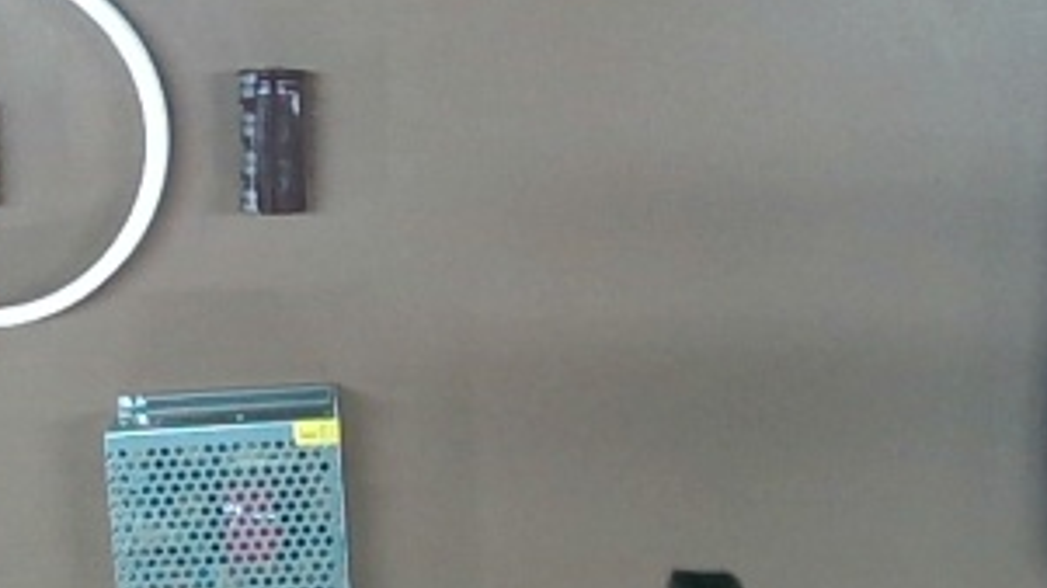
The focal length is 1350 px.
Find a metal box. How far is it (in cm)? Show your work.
Location: (227, 516)
Opposite edges: (111, 548), (347, 532)
Span in pixels = √((347 - 111)² + (548 - 532)²) = 237 px
Real span ≈ 10.0 cm
Distance = focal length × real span / span in pixels = 1350 × 10.0 / 237 = 57.0 cm
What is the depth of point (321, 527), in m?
0.569
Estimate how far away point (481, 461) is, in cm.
60.2
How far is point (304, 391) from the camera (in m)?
0.597
